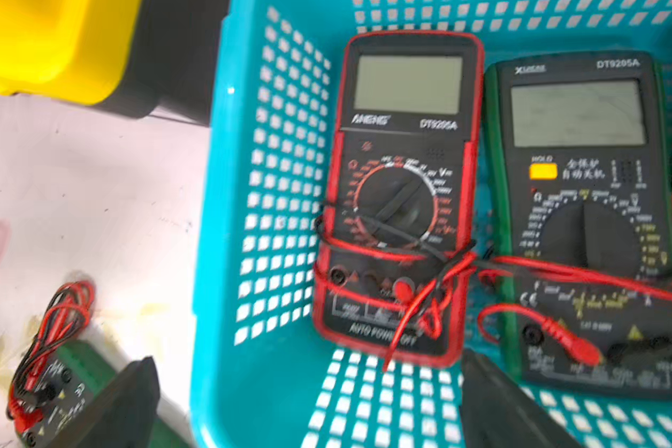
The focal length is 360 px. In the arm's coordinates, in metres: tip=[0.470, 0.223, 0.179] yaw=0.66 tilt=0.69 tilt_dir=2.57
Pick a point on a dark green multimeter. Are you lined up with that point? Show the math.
Dark green multimeter: at (589, 219)
Spot straight below the gripper: (359, 306)
Gap right in the image ~ 0.118 m
Gap up in the image ~ 0.046 m
Image right, in the arm's axes = (cos(yaw), sin(yaw)) = (cos(0.66), sin(0.66)) = (0.790, 0.613)
Image up, in the arm's axes = (-sin(yaw), cos(yaw)) = (-0.613, 0.790)
Move = gap right * image right + gap up * image up = 0.118 * (0.790, 0.613) + 0.046 * (-0.613, 0.790) = (0.065, 0.109) m
New position = tip + move = (0.470, 0.223) + (0.065, 0.109) = (0.535, 0.332) m
Length of the move = sqrt(0.065**2 + 0.109**2) = 0.127 m
Lined up (within 0.02 m)? 0.127 >= 0.02, so no
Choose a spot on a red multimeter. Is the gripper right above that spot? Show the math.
Red multimeter: at (399, 191)
Spot straight below the gripper: (359, 306)
Gap right in the image ~ 0.026 m
Gap up in the image ~ 0.062 m
Image right, in the arm's axes = (cos(yaw), sin(yaw)) = (cos(0.66), sin(0.66)) = (0.790, 0.613)
Image up, in the arm's axes = (-sin(yaw), cos(yaw)) = (-0.613, 0.790)
Move = gap right * image right + gap up * image up = 0.026 * (0.790, 0.613) + 0.062 * (-0.613, 0.790) = (-0.017, 0.065) m
New position = tip + move = (0.470, 0.223) + (-0.017, 0.065) = (0.453, 0.288) m
Length of the move = sqrt((-0.017)**2 + 0.065**2) = 0.067 m
Lined up (within 0.02 m)? 0.067 >= 0.02, so no
